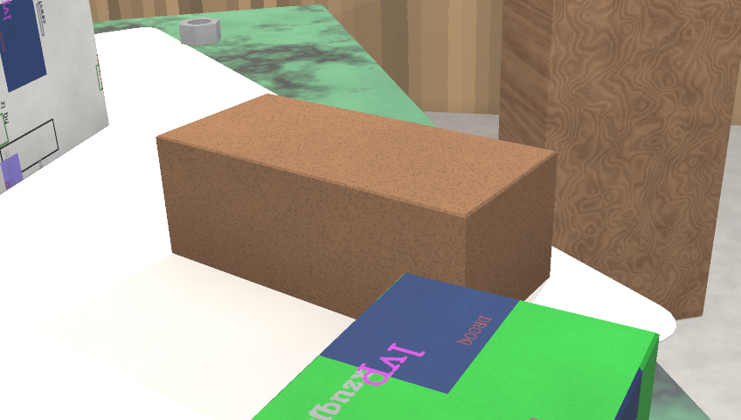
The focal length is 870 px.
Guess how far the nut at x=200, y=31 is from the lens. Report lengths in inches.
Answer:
29.5 inches.
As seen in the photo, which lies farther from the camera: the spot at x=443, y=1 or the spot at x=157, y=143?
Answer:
The spot at x=443, y=1.
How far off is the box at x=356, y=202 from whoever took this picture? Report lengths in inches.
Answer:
12.5 inches.
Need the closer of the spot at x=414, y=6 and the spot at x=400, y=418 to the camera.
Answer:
The spot at x=400, y=418.
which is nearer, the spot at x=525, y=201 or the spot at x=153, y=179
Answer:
The spot at x=525, y=201.
